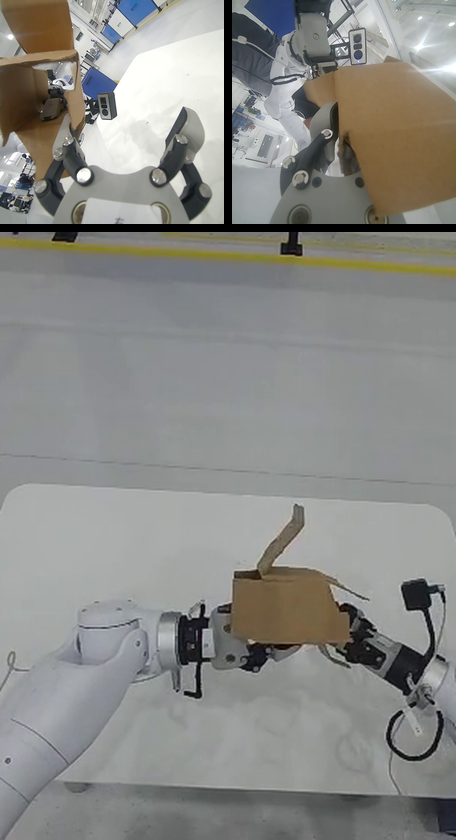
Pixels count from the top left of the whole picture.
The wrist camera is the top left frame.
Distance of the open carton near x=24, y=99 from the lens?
13.1 cm
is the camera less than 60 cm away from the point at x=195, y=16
No
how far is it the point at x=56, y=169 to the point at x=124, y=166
32.0 cm
